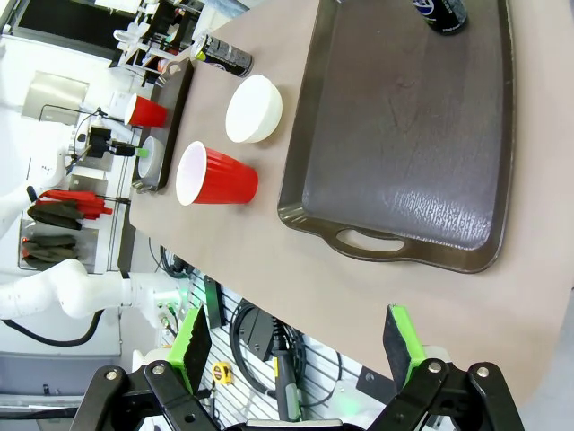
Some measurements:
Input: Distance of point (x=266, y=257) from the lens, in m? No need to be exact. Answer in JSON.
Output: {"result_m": 0.49}
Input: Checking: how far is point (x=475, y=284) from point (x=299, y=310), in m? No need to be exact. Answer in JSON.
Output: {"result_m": 0.24}
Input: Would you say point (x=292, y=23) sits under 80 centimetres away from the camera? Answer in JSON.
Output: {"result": true}
